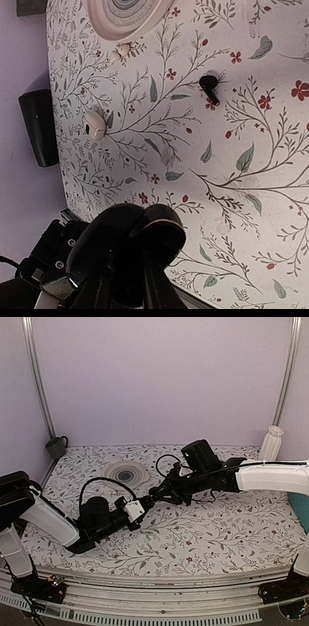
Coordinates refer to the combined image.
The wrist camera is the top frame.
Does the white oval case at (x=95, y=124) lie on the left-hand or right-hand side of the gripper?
Left

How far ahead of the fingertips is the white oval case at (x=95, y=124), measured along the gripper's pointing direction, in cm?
About 28.6 centimetres

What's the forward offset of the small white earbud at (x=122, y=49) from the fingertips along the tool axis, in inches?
About 9.9 inches

